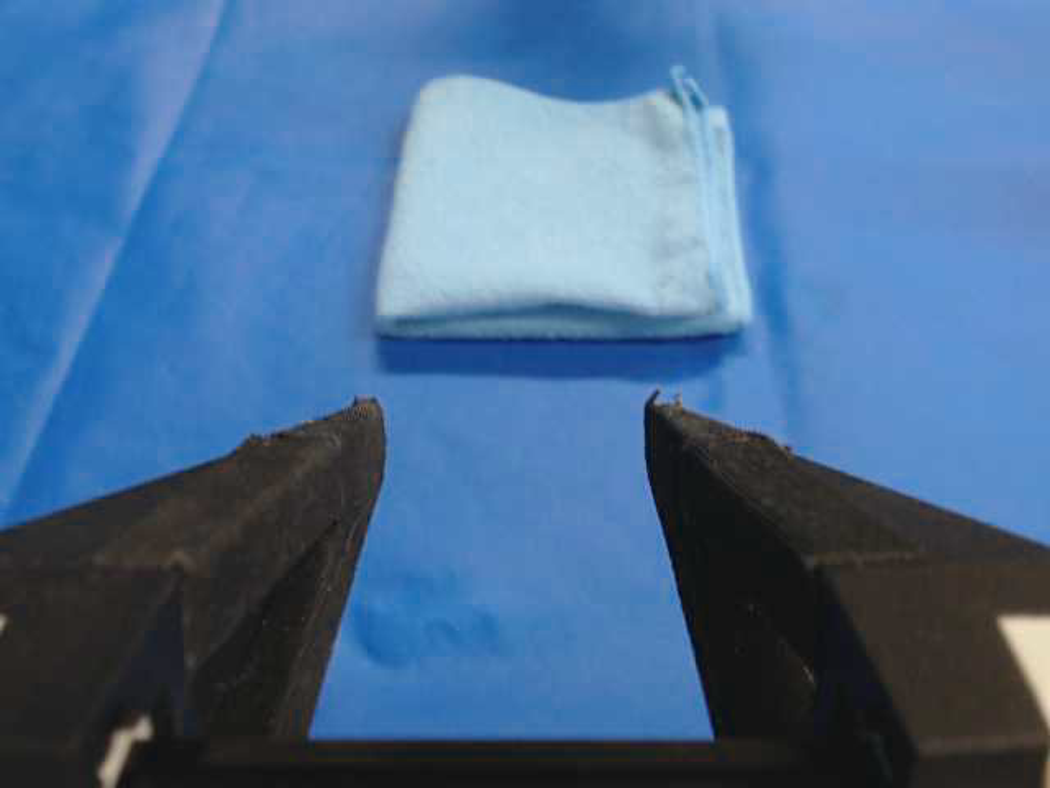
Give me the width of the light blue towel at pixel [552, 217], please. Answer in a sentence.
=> I'd say 146 mm.
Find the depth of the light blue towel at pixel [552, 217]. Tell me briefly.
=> Roughly 437 mm from the viewpoint.
